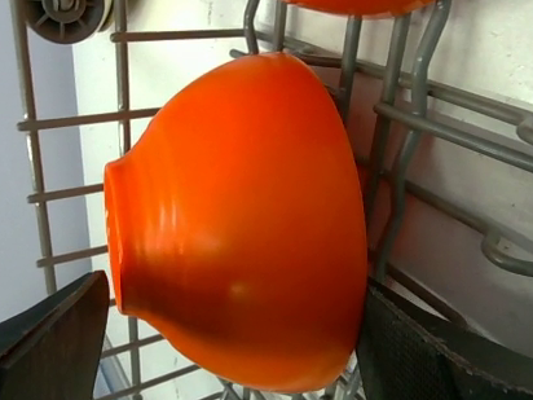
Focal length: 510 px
- the orange bowl at pixel (234,200) camera distance: 5 inches.
